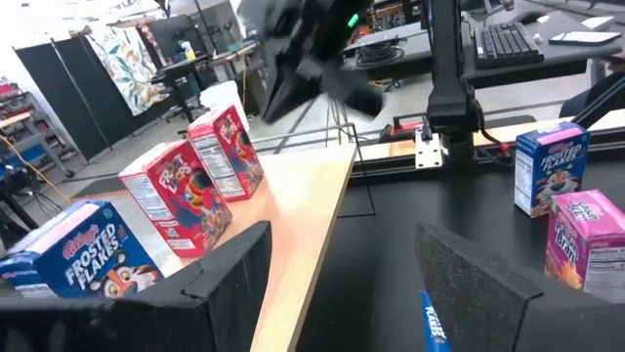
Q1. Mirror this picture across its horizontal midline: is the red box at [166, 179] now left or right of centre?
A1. left

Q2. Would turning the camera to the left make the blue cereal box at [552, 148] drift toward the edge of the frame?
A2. yes

